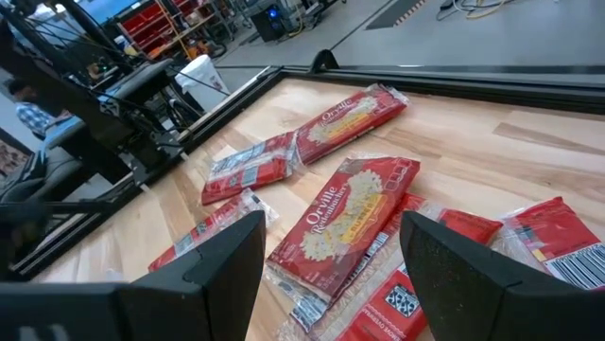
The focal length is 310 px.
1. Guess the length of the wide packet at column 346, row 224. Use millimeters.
Approximately 162 millimetres.
